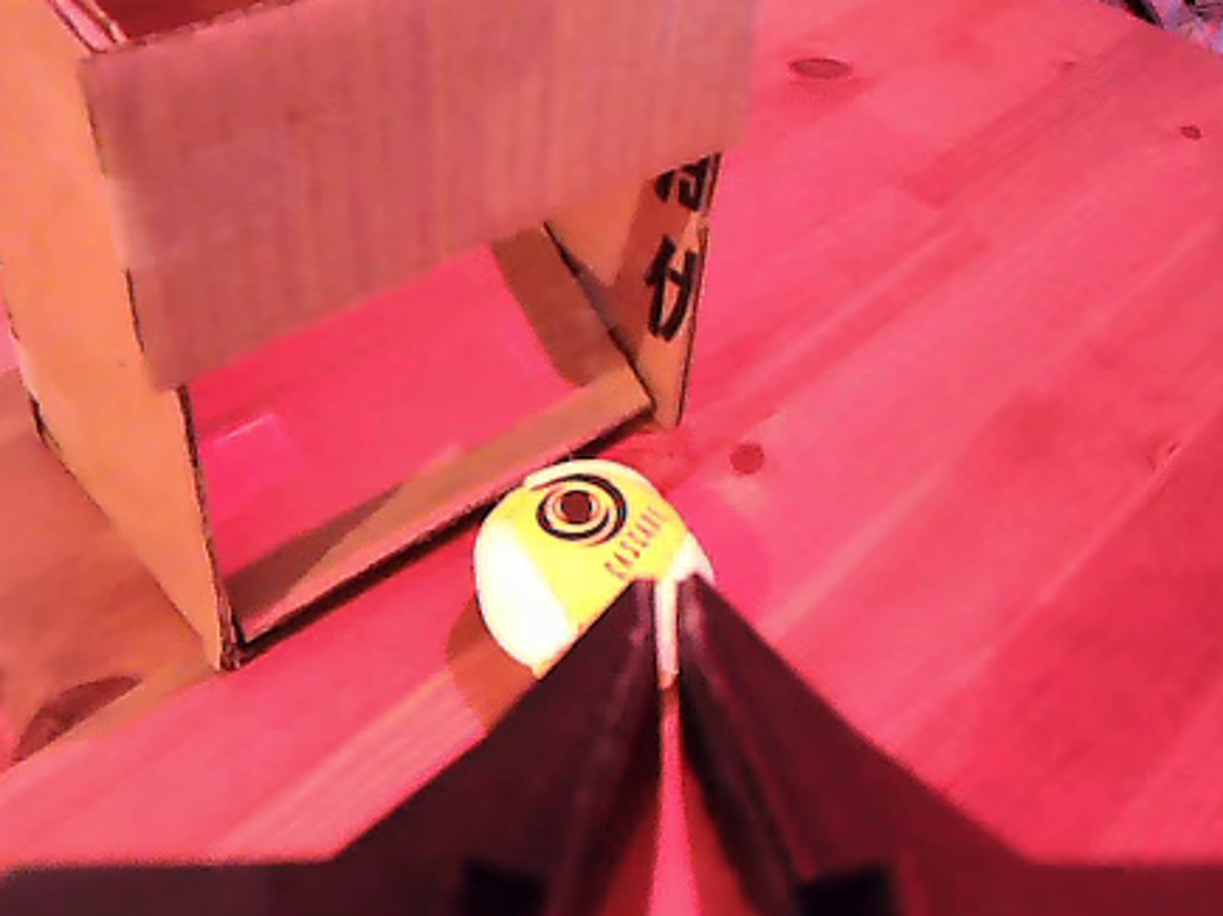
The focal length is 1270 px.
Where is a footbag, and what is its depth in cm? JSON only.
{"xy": [576, 556], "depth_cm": 28.6}
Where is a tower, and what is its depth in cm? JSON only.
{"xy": [424, 125], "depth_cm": 24.7}
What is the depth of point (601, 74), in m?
0.273
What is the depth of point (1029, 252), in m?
0.461
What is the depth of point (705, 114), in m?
0.303
